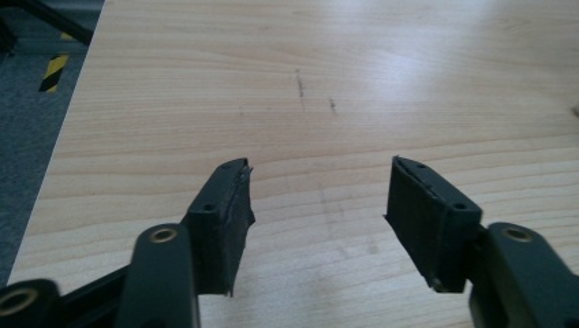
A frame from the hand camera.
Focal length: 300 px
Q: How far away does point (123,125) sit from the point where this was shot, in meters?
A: 0.179 m from the camera.
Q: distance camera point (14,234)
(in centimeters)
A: 69.0 cm.
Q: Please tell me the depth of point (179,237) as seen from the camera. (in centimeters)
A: It's about 6.6 cm away.
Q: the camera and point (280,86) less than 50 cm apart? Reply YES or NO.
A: YES
